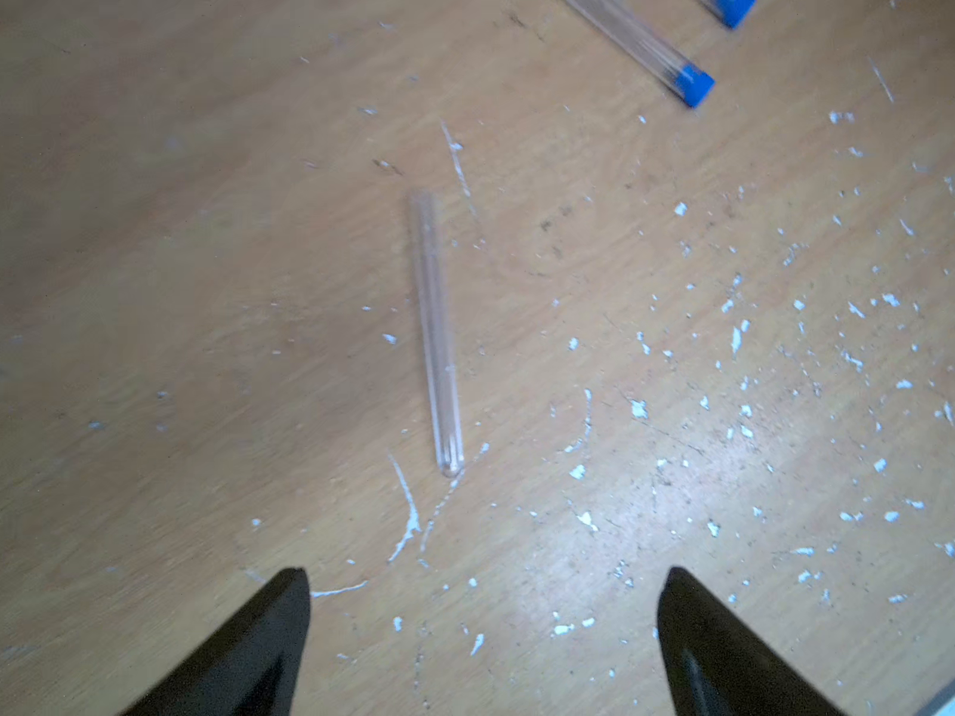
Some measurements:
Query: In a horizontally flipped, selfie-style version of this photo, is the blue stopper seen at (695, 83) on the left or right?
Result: left
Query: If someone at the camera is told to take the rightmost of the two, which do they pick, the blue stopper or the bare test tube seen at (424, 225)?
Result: the blue stopper
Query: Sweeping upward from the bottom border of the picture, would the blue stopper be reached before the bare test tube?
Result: no
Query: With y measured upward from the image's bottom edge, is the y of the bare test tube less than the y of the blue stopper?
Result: yes
